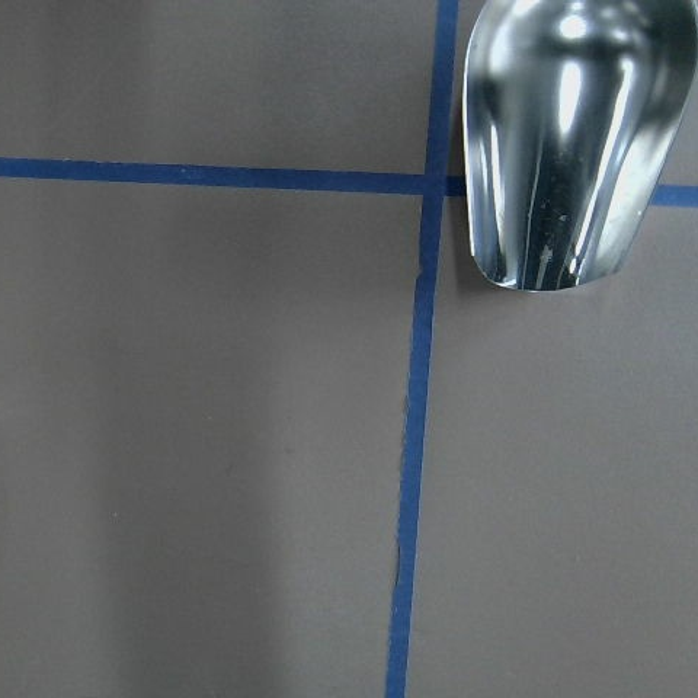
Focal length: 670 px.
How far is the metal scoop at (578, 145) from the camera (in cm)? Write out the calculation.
True size: about 8.8 cm
Endpoints: (464, 145), (671, 145)
Size in pixels = 671 - 464 = 207 px
Distance from the camera = focal length * true size / size in pixels = 670 * 8.8 / 207 = 28.5 cm
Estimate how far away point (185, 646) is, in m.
0.354
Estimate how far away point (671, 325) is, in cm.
32.7
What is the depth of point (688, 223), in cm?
32.4
